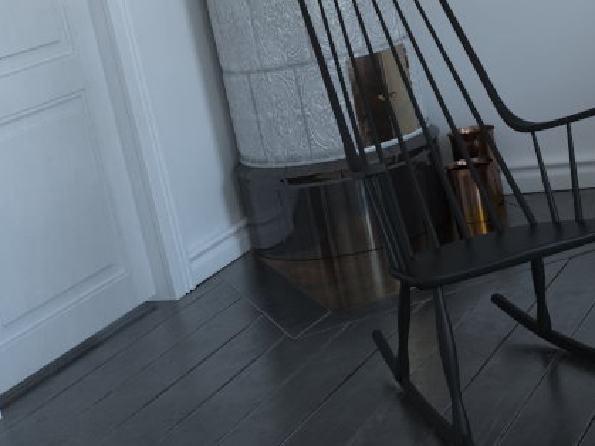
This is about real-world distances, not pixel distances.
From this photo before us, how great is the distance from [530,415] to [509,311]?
1.79ft

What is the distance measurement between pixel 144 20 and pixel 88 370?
1.24 metres

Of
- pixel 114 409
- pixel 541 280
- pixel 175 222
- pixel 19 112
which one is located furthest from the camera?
pixel 175 222

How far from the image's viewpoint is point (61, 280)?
3.84 m

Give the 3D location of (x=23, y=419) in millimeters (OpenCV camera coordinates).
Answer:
(-751, 538, 3414)

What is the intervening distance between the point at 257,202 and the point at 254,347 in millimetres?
958

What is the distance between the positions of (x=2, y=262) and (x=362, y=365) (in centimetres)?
111

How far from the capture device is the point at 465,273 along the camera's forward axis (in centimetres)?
261

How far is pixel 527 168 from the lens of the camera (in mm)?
4656

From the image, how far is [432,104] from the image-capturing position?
477cm

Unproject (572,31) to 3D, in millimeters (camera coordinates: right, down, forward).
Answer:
(974, -677, 4446)

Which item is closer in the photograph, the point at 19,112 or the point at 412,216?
the point at 19,112

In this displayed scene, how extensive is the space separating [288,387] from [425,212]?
592 millimetres

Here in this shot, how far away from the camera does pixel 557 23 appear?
4.46m

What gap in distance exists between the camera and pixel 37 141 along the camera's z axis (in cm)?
378

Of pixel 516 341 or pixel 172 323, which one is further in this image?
pixel 172 323

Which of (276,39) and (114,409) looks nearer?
(114,409)

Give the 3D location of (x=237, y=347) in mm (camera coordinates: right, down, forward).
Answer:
(-174, 361, 3644)

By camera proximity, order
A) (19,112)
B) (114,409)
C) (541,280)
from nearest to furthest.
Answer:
(541,280) < (114,409) < (19,112)

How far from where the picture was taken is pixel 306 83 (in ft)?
13.9

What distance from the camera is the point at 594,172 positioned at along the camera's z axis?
4548mm

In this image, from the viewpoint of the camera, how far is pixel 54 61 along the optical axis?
3875mm

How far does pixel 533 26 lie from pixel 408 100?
0.55 m
